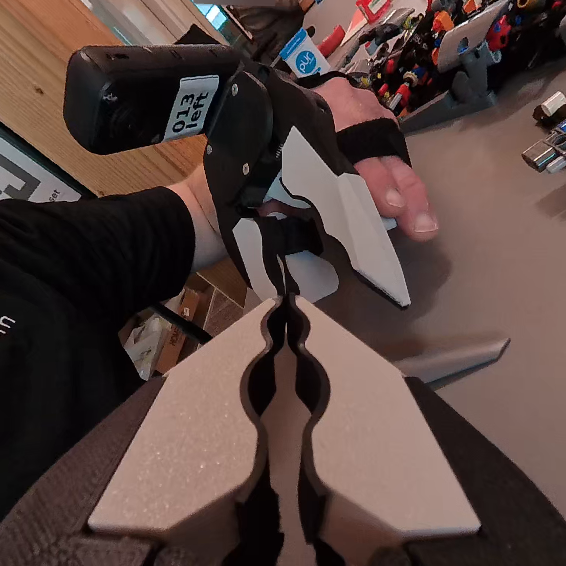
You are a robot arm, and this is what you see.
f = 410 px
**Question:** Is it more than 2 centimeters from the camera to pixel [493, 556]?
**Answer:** Yes.

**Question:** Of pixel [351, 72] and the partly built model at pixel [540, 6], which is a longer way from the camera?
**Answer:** pixel [351, 72]

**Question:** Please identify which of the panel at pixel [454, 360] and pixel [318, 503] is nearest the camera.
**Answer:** pixel [318, 503]

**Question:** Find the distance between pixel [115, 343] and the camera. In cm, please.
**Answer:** 43.7

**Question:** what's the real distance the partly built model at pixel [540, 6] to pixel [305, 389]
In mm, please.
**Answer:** 293

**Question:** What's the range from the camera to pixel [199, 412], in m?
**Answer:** 0.081

